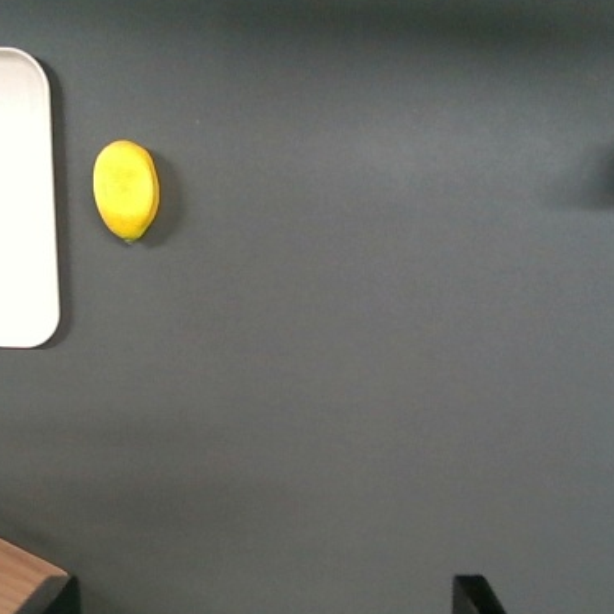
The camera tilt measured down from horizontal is 85 deg.
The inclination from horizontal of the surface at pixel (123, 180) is 1 deg.
